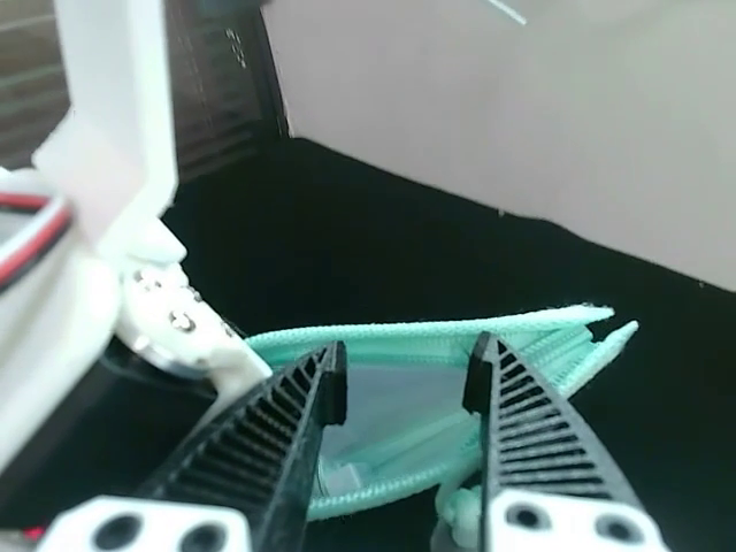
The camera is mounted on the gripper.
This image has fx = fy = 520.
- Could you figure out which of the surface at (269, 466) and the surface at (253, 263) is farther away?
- The surface at (253, 263), it's more distant.
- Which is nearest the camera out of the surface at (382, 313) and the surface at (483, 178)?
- Looks like the surface at (382, 313).
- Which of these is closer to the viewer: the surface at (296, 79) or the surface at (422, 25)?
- It looks like the surface at (422, 25) is nearer.
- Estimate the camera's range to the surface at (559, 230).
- About 492 mm from the camera.
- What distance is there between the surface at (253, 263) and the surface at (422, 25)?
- My estimate is 271 mm.
